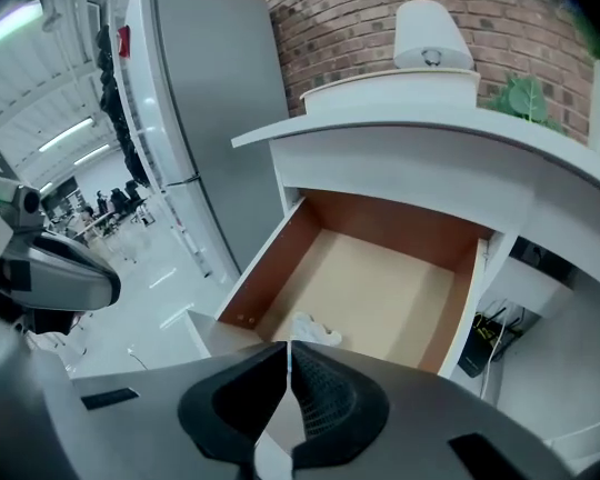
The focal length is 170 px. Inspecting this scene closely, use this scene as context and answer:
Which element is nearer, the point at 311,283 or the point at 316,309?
the point at 316,309

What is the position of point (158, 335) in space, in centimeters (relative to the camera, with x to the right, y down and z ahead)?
(-88.0, 56.9, 73.7)

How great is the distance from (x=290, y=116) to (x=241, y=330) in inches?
38.10

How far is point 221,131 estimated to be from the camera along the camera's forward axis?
1.686 feet

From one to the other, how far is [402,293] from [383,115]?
25.2 cm

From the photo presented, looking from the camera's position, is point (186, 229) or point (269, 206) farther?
point (186, 229)

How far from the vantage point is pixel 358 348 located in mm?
222

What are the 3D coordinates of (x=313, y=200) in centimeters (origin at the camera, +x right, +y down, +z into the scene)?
(2.7, -7.6, 32.2)

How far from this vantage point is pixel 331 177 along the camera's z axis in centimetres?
22.0

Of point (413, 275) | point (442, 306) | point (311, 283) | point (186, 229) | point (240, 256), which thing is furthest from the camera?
point (186, 229)

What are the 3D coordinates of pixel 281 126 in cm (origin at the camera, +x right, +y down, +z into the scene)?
(-1.8, -12.2, 16.3)

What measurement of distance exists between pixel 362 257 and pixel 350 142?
0.207 meters

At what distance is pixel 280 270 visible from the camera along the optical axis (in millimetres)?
323

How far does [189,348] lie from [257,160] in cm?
99.1

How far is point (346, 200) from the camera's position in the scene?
275 mm

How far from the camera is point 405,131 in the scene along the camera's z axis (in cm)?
13.1

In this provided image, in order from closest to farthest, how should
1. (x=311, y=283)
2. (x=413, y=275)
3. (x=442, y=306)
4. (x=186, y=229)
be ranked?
(x=442, y=306), (x=413, y=275), (x=311, y=283), (x=186, y=229)

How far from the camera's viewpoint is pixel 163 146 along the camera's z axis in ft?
1.472

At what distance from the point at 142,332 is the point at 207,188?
107.9 cm

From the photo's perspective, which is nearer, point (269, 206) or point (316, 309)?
point (316, 309)

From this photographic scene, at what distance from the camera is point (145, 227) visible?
2.505 metres

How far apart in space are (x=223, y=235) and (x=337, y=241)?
0.465m

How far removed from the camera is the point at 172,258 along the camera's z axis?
4.664 ft
